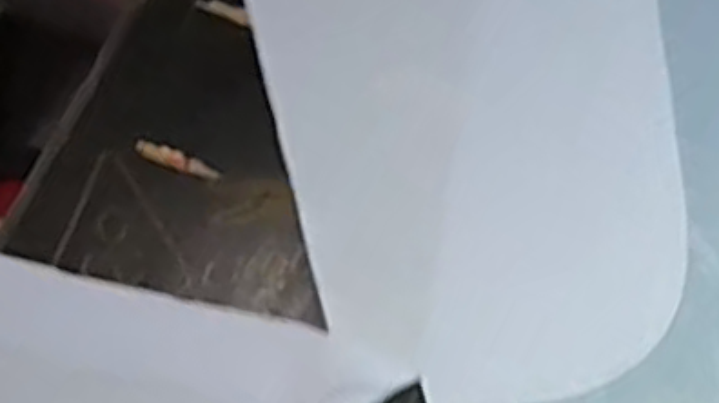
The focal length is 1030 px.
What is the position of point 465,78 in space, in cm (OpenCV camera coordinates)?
(5.9, -6.8, 57.1)

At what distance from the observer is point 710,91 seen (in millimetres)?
570

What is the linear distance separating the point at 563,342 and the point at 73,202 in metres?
0.263

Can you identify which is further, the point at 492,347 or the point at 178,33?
the point at 178,33

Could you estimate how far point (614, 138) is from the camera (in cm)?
56.5

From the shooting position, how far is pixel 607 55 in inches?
22.73

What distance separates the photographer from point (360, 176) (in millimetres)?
555

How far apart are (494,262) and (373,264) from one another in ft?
0.210

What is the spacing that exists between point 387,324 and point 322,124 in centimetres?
11.6

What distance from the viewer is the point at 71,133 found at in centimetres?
55.7

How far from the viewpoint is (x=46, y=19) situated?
949 millimetres

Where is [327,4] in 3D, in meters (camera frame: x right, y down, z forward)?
(-0.018, -0.111, 0.580)

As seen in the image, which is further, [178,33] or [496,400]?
[178,33]

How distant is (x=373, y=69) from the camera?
572 mm

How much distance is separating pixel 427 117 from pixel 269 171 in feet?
0.300

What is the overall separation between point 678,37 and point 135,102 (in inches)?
12.02

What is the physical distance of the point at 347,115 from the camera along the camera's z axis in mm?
565

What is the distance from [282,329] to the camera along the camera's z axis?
0.526 metres

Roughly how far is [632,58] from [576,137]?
0.187 ft

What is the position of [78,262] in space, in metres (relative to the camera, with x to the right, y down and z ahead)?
(-0.146, 0.031, 0.537)
